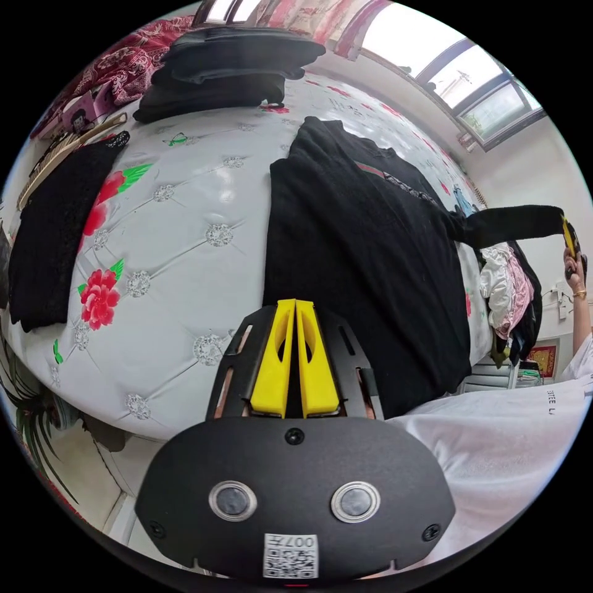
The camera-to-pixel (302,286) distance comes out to 9.3 in.
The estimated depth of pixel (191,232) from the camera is 8.2 in.
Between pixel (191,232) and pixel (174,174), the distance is 5.5 in.
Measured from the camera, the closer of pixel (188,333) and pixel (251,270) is pixel (188,333).
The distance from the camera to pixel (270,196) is 10.1 in.
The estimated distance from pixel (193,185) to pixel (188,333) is 9.3 in.
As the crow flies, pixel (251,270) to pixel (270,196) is 5.4 in.
